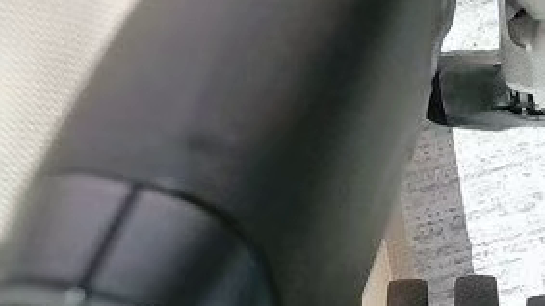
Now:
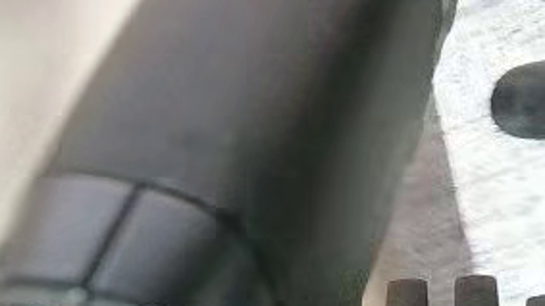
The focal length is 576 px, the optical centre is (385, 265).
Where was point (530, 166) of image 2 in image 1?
[536, 162]
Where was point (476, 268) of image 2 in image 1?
[476, 262]
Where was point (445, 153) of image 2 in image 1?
[451, 142]
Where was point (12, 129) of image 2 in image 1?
[52, 111]
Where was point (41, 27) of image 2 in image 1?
out of view
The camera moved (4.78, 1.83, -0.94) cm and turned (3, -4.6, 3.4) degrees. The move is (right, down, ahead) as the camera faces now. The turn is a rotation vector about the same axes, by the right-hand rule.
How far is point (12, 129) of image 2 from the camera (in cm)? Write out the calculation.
Same point in image 1: (52, 111)
Lens distortion: small
With the camera's turn undone = (52, 111) rotated by (-3, 4.6, -3.4) degrees = (107, 166)
Disparity in x = 107 - 12 = 95 px
Pixels from centre = 107 - 385 = -278 px
Depth = (focal length · move right - pixels from centre · move ahead) / disparity = (576 · 4.78 - (-278) · (-0.94)) / 95 = (2753.28 - 261.32) / 95 = 2491.96 / 95 = 26.2 cm
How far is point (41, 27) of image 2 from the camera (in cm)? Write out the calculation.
Same point in image 1: out of view, so can't triangulate
Depth by eye ≈ 27.8 cm
